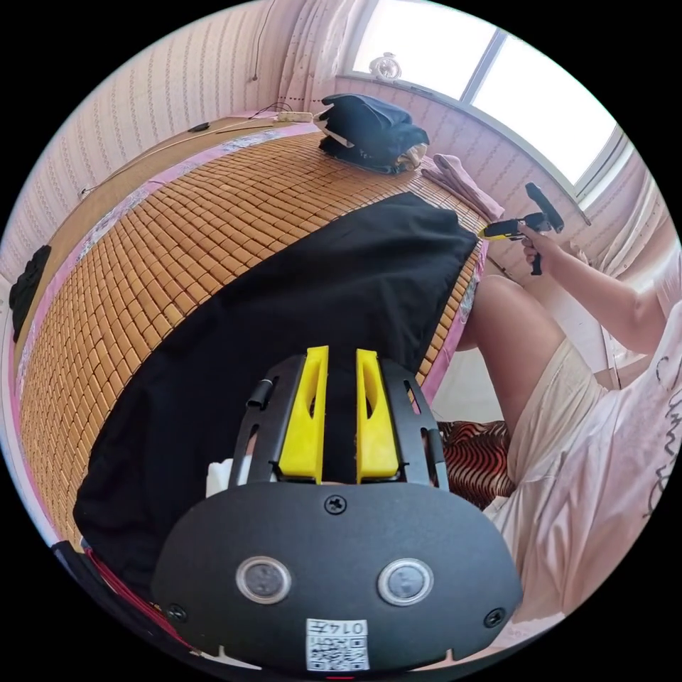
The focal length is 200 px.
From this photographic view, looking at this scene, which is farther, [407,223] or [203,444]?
[407,223]

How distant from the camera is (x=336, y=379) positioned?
0.272 m

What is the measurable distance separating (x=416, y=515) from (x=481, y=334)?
21.37 inches

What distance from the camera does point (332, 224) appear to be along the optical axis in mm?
393

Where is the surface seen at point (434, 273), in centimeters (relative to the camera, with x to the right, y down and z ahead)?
(19.3, -15.5, 37.8)

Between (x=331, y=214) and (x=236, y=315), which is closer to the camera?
(x=236, y=315)

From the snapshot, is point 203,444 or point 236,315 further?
point 236,315

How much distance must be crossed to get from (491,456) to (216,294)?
2.065ft

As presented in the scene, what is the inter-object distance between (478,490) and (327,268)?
1.838 ft

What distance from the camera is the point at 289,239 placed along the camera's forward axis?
0.374 metres

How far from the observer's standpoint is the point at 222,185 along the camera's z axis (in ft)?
1.354

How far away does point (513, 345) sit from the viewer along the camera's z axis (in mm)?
345

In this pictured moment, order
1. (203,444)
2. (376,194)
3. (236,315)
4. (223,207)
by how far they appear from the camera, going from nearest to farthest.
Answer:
(203,444)
(236,315)
(223,207)
(376,194)

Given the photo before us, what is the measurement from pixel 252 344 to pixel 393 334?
0.700 feet

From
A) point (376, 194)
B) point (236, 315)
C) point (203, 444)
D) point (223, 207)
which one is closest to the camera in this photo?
point (203, 444)

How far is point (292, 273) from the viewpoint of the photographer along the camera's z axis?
0.326 meters

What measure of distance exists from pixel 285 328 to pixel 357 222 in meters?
0.308

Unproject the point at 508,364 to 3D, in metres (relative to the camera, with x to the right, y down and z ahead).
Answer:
(0.370, 0.035, 0.356)

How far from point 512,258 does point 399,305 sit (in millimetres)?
2004

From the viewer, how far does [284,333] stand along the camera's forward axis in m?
0.285

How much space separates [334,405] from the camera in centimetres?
25.9

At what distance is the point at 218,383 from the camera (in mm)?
253

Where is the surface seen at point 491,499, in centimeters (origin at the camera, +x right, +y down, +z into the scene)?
(31.5, 31.8, 27.7)
